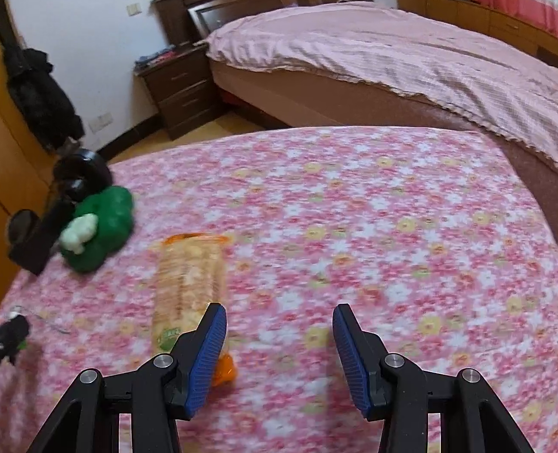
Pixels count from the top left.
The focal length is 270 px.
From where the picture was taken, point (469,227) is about 147 millimeters away.
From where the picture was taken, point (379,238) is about 157 millimeters away.
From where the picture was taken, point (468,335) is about 104 millimeters away.
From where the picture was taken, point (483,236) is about 140 millimeters away.
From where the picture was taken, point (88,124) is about 1395 millimeters away.
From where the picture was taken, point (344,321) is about 100 millimeters away.
